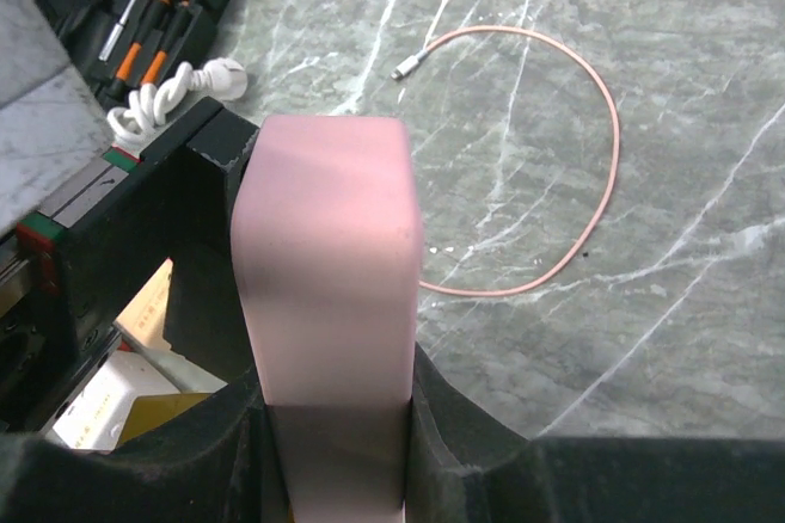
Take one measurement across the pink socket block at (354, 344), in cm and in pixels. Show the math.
Physical size ≈ 2.7 cm
Opposite edges: (252, 344), (414, 344)
Size in pixels = 414 - 252 = 162 px
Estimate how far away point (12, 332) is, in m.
0.120
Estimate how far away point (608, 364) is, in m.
0.291
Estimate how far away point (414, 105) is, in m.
0.362
